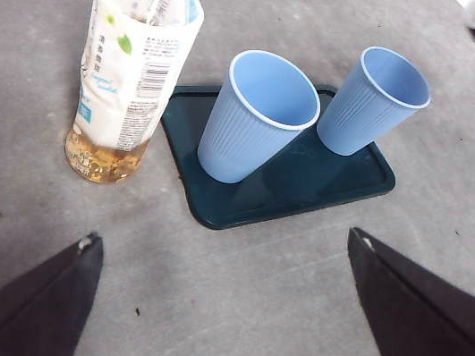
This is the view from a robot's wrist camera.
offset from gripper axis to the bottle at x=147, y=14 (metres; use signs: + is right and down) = [-0.046, -0.059]
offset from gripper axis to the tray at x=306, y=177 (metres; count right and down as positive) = [0.088, 0.122]
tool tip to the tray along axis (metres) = 0.307
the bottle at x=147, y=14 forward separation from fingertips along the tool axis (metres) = 0.135
